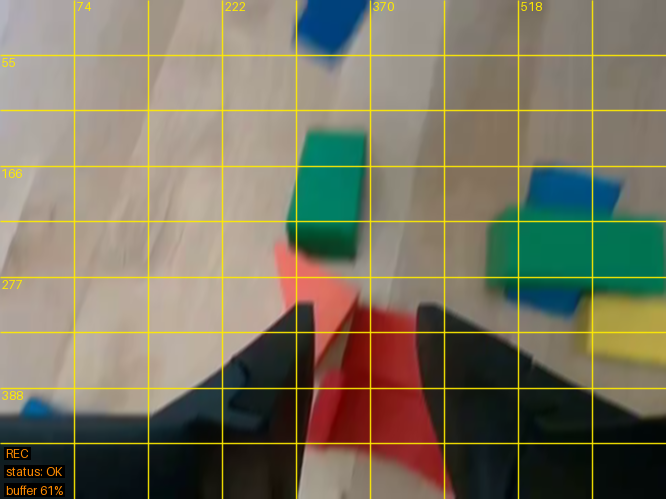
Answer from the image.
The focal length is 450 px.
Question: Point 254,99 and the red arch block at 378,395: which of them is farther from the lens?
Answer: point 254,99

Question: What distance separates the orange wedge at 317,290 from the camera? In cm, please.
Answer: about 17.5 centimetres

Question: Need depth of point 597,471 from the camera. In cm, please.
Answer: about 4.6 centimetres

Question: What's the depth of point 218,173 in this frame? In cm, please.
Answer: about 22.0 centimetres

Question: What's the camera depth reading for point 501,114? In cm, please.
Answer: about 21.8 centimetres

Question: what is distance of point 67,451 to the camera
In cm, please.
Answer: about 3.5 centimetres

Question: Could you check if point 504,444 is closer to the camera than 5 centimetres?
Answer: no

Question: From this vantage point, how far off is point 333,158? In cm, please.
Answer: about 20.5 centimetres

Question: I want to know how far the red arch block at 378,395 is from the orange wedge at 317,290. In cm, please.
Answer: about 5.1 centimetres

